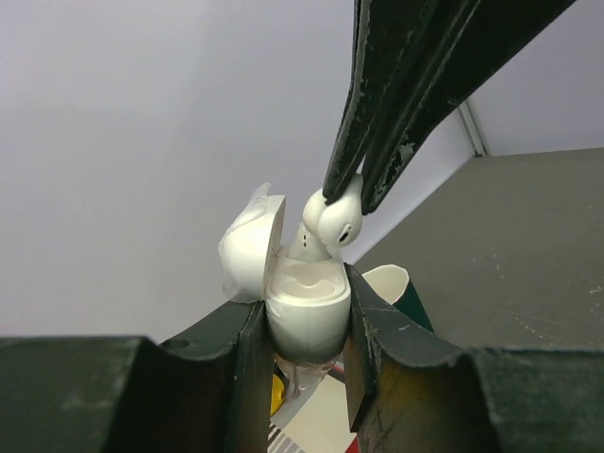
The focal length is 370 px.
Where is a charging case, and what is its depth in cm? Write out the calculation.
Pixel: (307, 294)
Endpoints: (253, 218), (339, 352)
Size in pixels = sqrt((339 - 253)^2 + (352 - 218)^2) = 159 px
Physical size: about 4.6 cm
Depth = focal length * physical size / size in pixels = 370 * 4.6 / 159 = 10.7 cm
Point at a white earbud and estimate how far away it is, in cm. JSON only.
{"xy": [336, 224], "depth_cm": 10.2}
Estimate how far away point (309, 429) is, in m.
0.443
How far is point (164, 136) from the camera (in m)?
0.586
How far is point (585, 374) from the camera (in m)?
0.031
